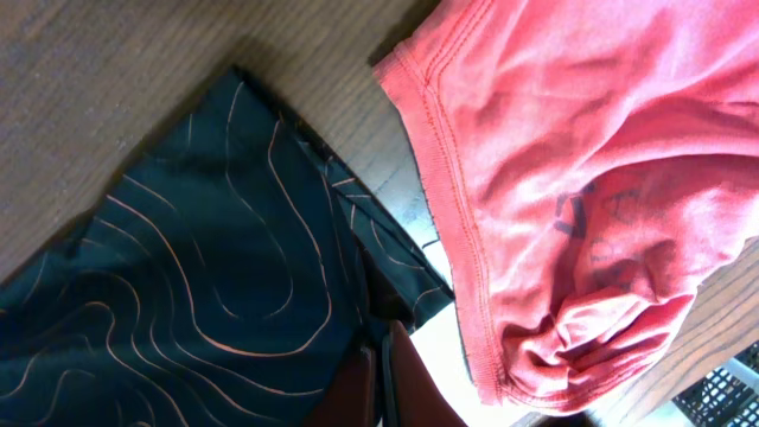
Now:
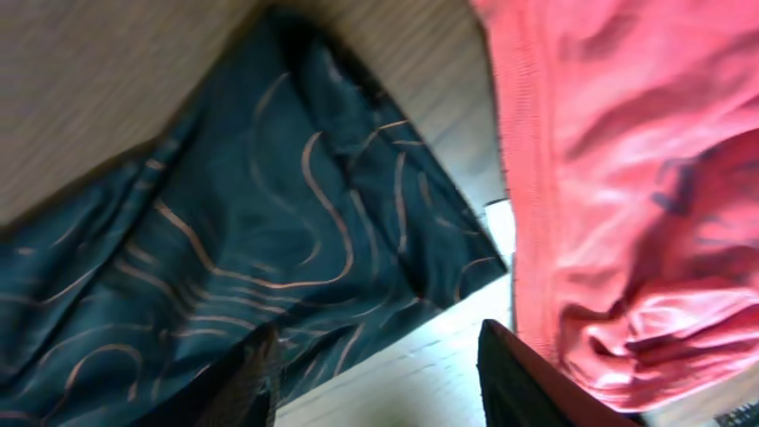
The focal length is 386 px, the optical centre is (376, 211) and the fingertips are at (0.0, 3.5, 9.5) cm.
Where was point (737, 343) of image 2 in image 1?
[647, 340]
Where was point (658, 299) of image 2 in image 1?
[575, 311]
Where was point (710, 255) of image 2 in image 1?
[605, 269]
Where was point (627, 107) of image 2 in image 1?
[517, 159]
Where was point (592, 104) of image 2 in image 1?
[490, 159]
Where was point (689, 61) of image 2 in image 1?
[556, 122]
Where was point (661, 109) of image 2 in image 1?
[541, 159]
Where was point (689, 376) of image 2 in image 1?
[614, 375]
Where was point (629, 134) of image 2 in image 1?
[521, 180]
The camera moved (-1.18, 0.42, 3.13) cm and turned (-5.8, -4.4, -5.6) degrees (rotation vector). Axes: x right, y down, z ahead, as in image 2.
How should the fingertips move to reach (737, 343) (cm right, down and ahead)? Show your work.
In image 1: (647, 340)
Lens distortion: small
With the camera's turn undone = (647, 340) rotated by (5.8, 4.4, 5.6) degrees = (671, 332)
Shift in x = 671 − 737 = -66 px
Pixels from centre = 671 − 376 = 295 px
Depth = (focal length × move right − pixels from centre × move ahead) / shift = (386 × (-1.18) − 295 × 3.13) / (-66) = (-455.48 − 923.35) / (-66) = -1378.83 / (-66) = 20.9 cm
Right of the camera ≈ 19.8 cm
Down from the camera ≈ 7.2 cm
Offset = (right, down, depth) − fingertips = (19.8, 7.2, 20.9) − (0.0, 3.5, 9.5) = (19.8, 3.7, 11.4) cm
Would the fingertips close on that exact spot? no
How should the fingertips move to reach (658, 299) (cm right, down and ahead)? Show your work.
In image 1: (575, 311)
Lens distortion: small
With the camera's turn undone = (575, 311) rotated by (5.8, 4.4, 5.6) degrees = (600, 294)
Shift in x = 600 − 658 = -58 px
Pixels from centre = 600 − 376 = 224 px
Depth = (focal length × move right − pixels from centre × move ahead) / shift = (386 × (-1.18) − 224 × 3.13) / (-58) = (-455.48 − 701.12) / (-58) = -1156.6 / (-58) = 19.9 cm
Right of the camera ≈ 14.7 cm
Down from the camera ≈ 4.6 cm
Offset = (right, down, depth) − fingertips = (14.7, 4.6, 19.9) − (0.0, 3.5, 9.5) = (14.7, 1.1, 10.4) cm
Would the fingertips close on that exact spot? no
